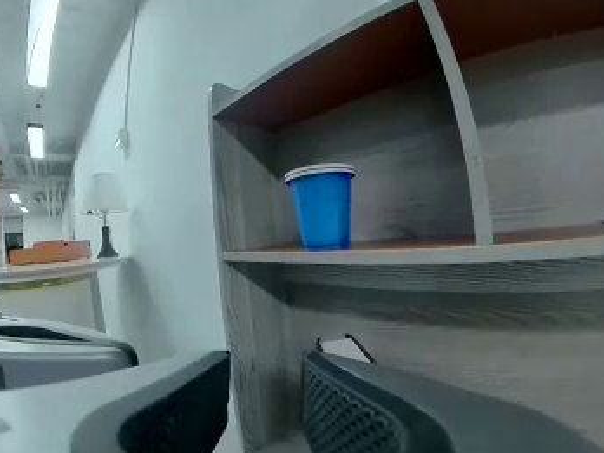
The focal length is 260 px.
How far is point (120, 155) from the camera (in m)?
1.26
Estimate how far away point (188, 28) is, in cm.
71.7
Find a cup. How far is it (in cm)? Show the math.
Location: (320, 203)
Edges: (294, 207), (351, 207)
Apparent size = 351 - 294 = 57 px
True size ≈ 5.8 cm
Distance = focal length · true size / apparent size = 260 · 5.8 / 57 = 26.5 cm
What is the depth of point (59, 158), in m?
3.39
